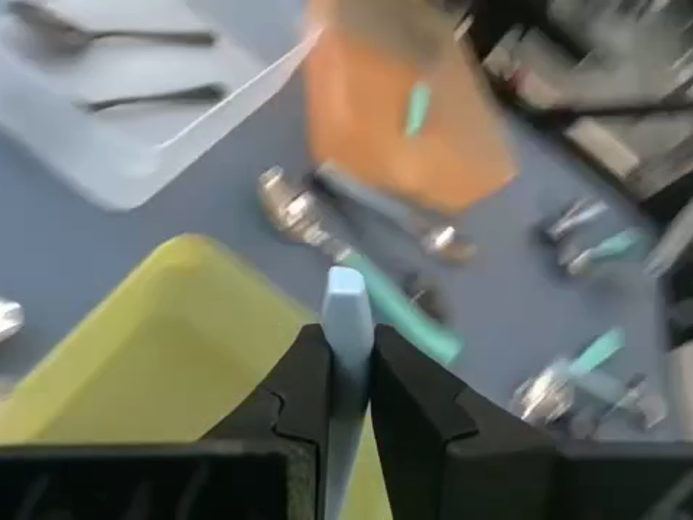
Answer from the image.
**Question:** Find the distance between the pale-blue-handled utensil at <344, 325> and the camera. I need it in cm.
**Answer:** 9.5

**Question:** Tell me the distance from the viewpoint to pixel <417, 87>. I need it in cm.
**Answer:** 56.2

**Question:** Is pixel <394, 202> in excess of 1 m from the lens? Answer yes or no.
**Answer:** no

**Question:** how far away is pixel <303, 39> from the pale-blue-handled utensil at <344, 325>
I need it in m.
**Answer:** 0.384

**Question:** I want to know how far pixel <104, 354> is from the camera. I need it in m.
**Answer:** 0.223

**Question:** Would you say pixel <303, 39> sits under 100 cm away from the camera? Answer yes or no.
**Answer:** yes

